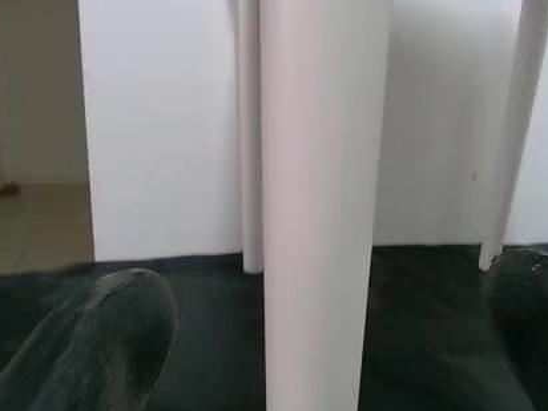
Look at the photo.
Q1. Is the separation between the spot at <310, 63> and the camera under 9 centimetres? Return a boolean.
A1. false

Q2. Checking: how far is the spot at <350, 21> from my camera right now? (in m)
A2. 0.146 metres

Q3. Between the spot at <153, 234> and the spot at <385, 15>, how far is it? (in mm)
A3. 574 millimetres

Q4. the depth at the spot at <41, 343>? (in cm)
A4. 6.9 centimetres

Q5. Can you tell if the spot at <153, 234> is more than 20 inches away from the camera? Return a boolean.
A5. true

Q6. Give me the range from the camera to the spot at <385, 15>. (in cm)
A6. 15.3 centimetres

